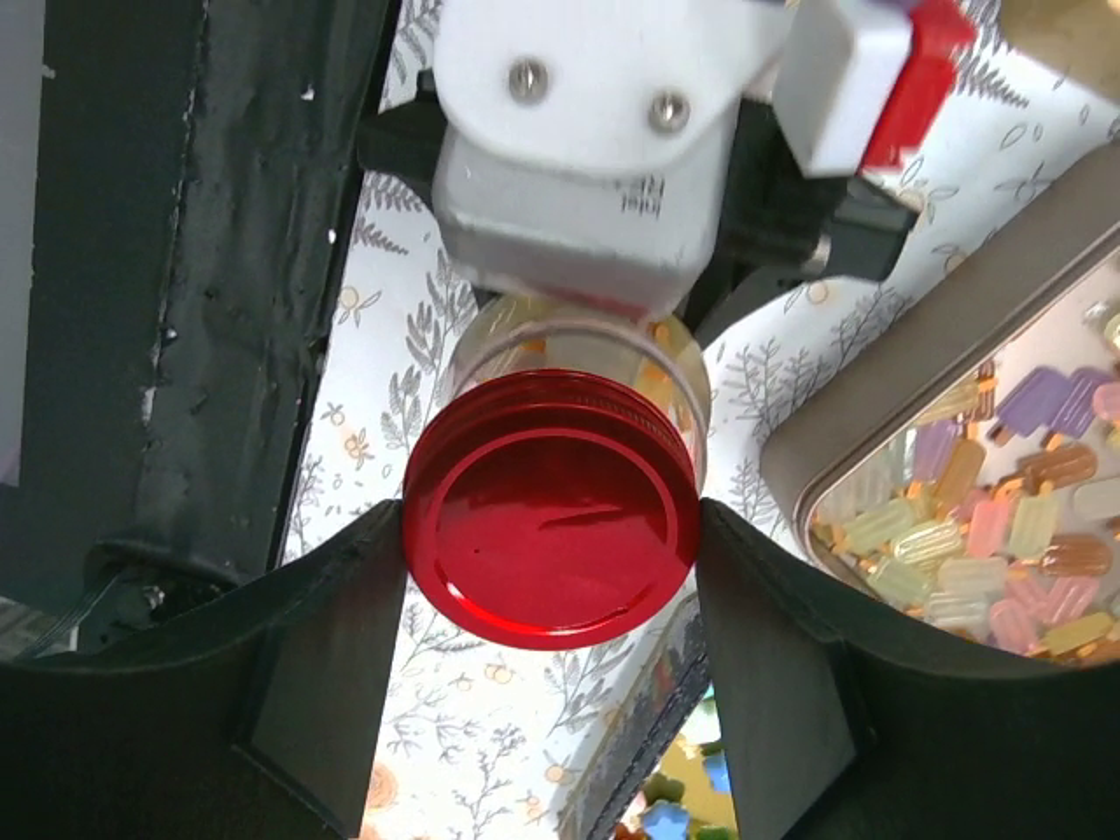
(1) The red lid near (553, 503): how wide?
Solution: Maybe 5.9 centimeters.
